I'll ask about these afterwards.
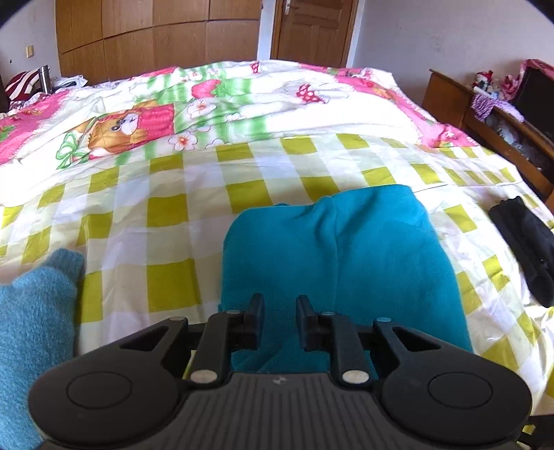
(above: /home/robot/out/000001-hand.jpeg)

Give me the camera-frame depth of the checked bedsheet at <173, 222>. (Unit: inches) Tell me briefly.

It's roughly 11.4 in from the lens.

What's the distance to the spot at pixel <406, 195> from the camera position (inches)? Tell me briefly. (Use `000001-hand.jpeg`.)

Maybe 9.6 in.

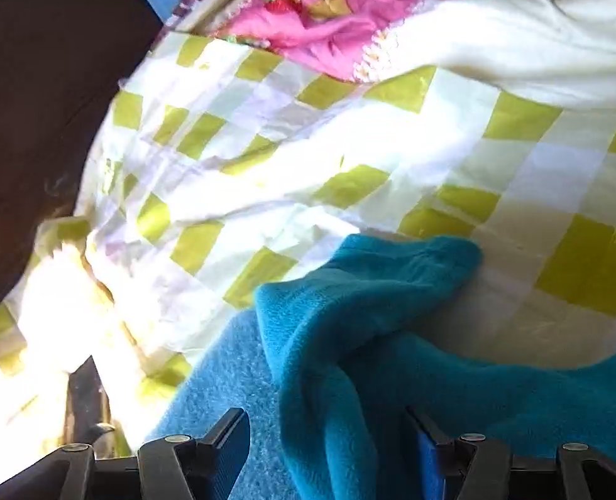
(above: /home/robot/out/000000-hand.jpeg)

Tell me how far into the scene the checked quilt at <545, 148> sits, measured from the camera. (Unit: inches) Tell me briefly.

Looks like 11.4 in.

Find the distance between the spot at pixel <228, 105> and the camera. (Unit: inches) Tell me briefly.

19.8 in from the camera.

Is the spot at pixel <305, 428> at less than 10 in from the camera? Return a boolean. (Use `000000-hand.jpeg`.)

true

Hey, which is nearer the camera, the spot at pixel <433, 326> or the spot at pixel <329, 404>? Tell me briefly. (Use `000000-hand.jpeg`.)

The spot at pixel <329, 404> is closer.

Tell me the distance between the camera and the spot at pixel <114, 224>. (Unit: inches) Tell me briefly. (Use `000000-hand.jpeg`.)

It's about 22.6 in away.

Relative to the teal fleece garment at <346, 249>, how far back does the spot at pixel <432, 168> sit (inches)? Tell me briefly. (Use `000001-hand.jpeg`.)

The gap is 8.2 in.

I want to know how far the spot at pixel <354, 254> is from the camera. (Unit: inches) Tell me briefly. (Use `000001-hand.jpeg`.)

About 8.5 in from the camera.

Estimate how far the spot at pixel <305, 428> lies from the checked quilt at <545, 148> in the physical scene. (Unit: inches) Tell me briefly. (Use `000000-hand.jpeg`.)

The distance is about 10.4 in.

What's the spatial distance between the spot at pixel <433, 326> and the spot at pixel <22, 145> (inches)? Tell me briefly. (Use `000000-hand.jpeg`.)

Estimated: 28.3 in.

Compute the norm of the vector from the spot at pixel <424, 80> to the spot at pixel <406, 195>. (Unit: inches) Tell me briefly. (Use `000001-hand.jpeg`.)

Roughly 82.9 in in a straight line.

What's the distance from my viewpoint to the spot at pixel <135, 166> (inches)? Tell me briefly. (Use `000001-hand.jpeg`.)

13.8 in or so.

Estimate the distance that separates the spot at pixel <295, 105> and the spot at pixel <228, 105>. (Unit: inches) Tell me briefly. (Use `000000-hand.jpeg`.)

~3.5 in

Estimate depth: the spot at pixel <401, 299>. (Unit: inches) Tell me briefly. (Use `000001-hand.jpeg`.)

Looks like 7.7 in.

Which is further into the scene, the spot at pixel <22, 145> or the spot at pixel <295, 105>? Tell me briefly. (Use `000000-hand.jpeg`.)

The farther one is the spot at pixel <22, 145>.

